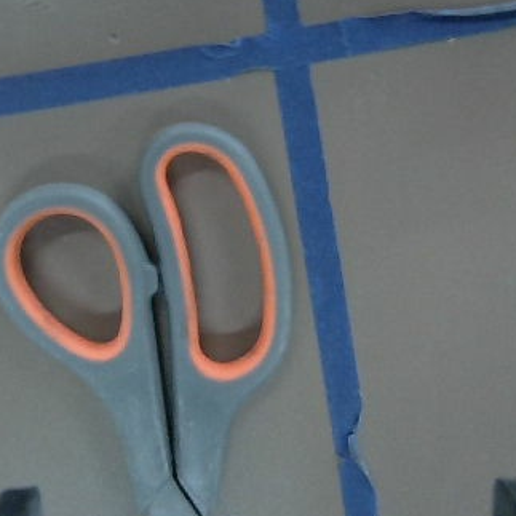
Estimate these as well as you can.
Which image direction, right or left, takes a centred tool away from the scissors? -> Right.
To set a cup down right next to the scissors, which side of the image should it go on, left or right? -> Left.
